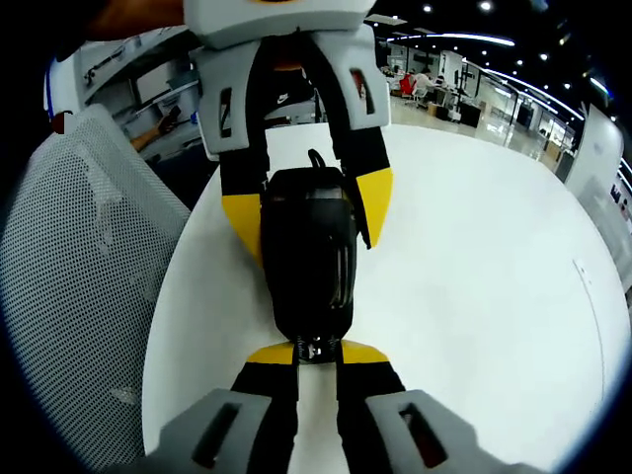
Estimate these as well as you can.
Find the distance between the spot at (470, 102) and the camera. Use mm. Somewhere near 2860 millimeters.
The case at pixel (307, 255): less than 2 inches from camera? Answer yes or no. No
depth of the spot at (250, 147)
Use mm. The camera is 89 millimeters from the spot at (250, 147).
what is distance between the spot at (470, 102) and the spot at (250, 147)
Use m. 5.332 meters
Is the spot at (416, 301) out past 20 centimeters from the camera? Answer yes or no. No
